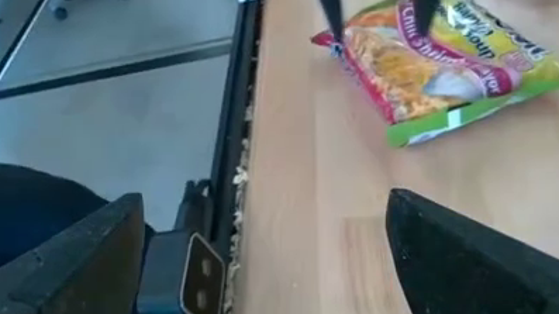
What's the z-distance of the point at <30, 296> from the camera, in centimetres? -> approx. 5.8 cm
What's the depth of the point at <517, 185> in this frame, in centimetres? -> approx. 27.5 cm
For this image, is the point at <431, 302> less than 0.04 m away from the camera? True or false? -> false
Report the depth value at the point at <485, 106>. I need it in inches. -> approx. 11.4 in
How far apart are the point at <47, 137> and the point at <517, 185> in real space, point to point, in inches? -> approx. 68.6 in
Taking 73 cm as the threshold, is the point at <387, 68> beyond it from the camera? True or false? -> false
